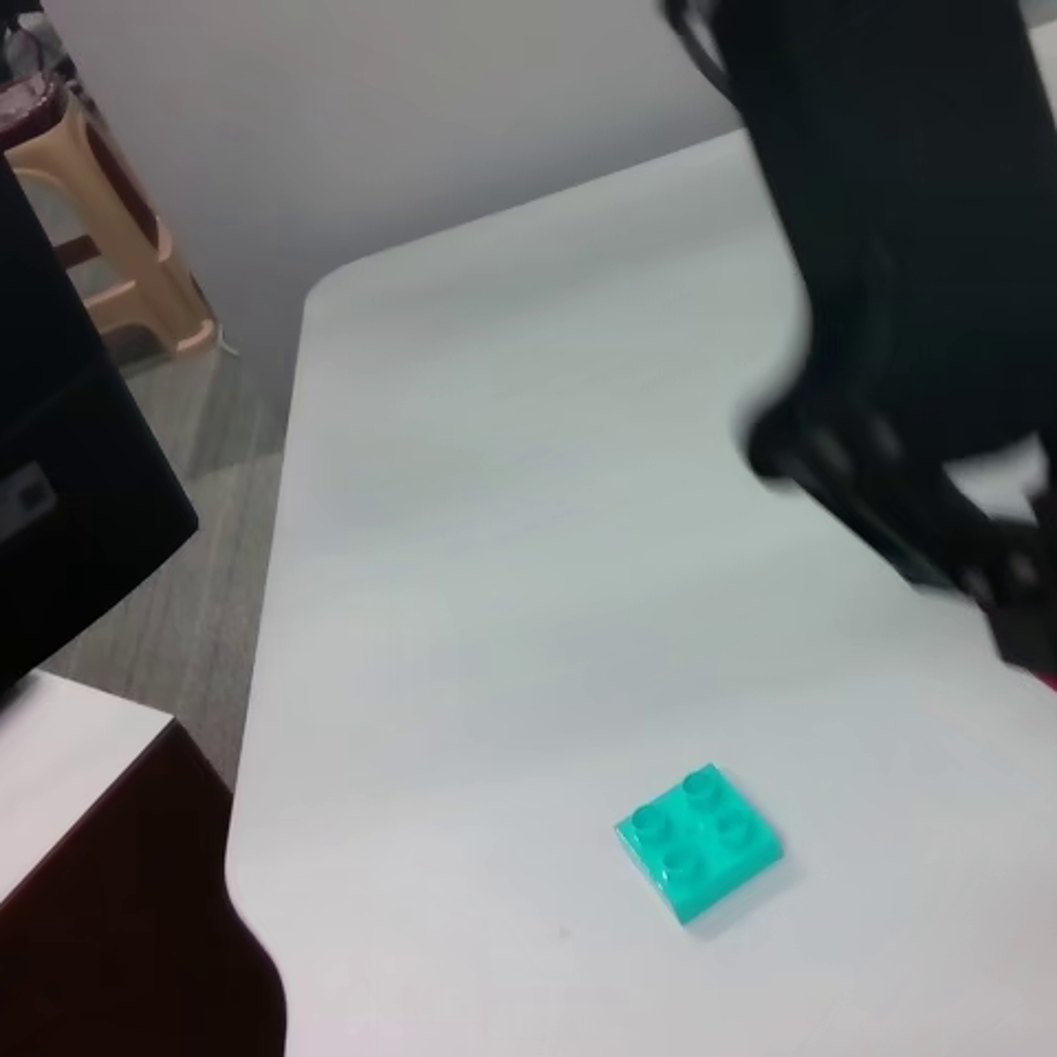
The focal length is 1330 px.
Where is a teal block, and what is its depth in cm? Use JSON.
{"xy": [701, 842], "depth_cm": 33.1}
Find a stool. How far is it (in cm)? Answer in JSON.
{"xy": [49, 142], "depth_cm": 221.7}
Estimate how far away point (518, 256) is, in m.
0.62
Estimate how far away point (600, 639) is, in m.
0.41
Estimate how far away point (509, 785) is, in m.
0.38
